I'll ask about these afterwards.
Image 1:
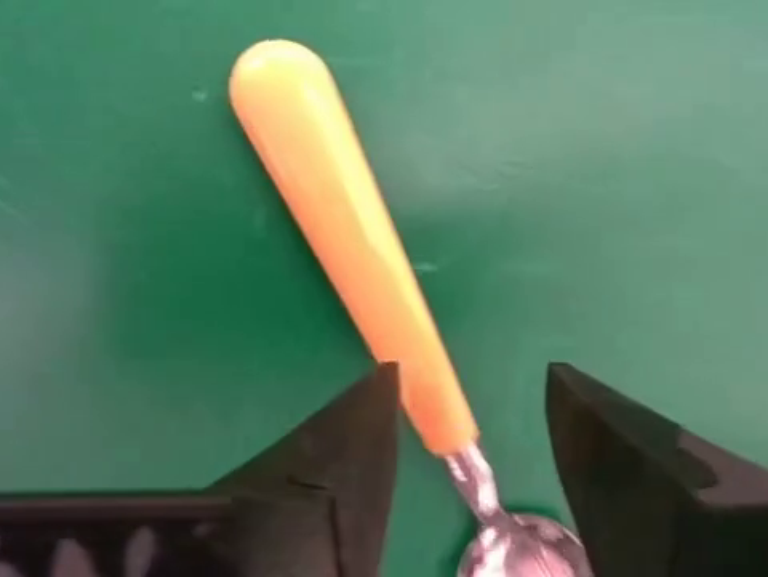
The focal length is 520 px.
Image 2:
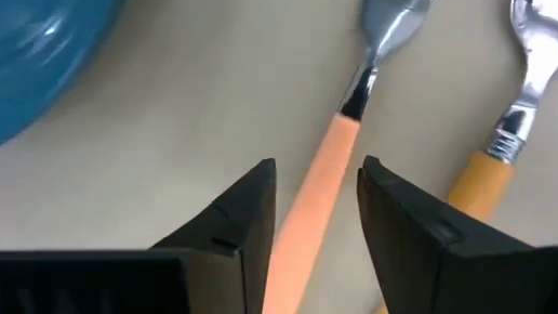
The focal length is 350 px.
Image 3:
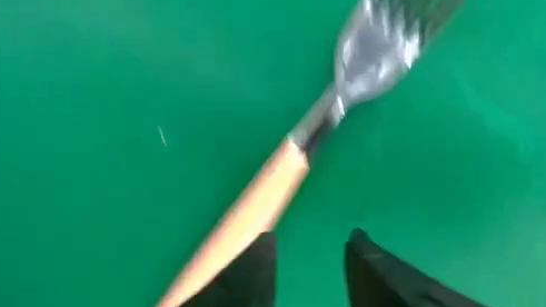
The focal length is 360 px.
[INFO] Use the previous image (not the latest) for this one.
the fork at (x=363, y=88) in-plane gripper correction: 1 inch right / 1 inch up
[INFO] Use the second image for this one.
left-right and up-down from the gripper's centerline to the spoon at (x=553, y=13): 3 inches right / 2 inches up
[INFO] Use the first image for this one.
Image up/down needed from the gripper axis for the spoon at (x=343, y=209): Up
